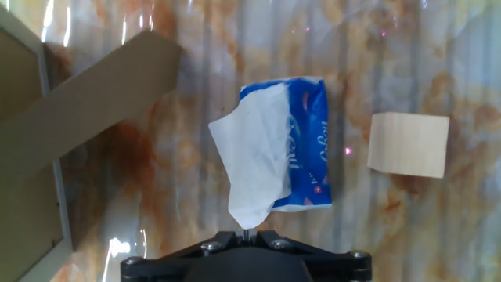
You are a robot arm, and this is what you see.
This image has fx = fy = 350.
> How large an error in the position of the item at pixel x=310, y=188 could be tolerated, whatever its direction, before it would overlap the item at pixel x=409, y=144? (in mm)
Roughly 46 millimeters.
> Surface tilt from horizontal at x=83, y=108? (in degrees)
Roughly 75 degrees.
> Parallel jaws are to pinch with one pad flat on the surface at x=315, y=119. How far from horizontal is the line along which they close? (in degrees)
Roughly 83 degrees.
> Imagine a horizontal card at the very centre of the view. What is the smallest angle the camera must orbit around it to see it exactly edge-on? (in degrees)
Roughly 87 degrees.
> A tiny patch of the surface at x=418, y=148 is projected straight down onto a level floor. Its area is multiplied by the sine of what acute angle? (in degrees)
Roughly 89 degrees.
